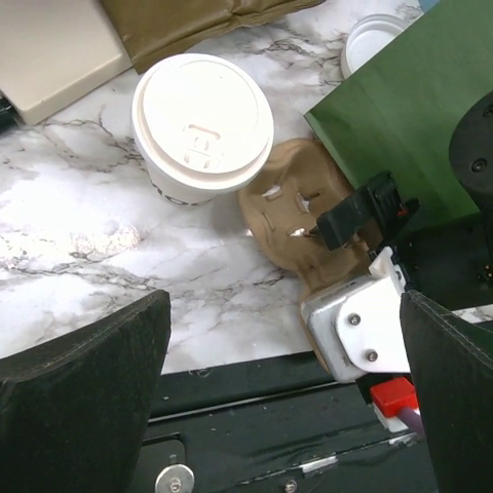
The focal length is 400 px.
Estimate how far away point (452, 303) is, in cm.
24.1
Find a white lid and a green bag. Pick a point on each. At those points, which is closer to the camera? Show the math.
White lid: pixel (202, 120), depth ≈ 24.6 cm
Green bag: pixel (392, 117), depth ≈ 30.5 cm
Compare the depths: 24.6 < 30.5
Closer: white lid
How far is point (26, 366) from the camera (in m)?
0.080
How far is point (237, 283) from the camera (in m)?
0.359
